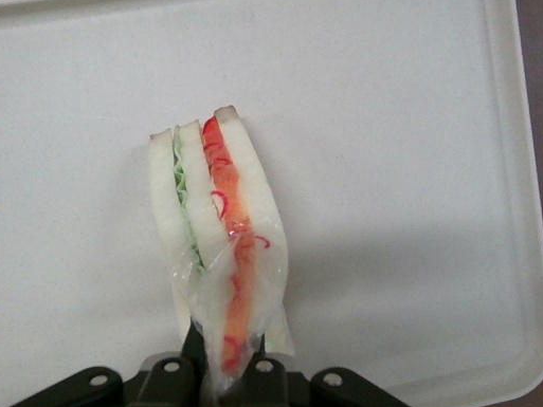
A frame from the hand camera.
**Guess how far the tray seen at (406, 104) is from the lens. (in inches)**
approx. 9.4 inches

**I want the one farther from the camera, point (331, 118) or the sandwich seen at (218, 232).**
point (331, 118)

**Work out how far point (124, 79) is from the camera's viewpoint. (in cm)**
approx. 22.0 centimeters

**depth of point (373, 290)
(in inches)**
approx. 9.5 inches

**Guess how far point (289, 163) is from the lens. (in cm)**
approx. 23.2 centimeters

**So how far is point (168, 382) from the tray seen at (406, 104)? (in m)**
approx. 0.197 meters

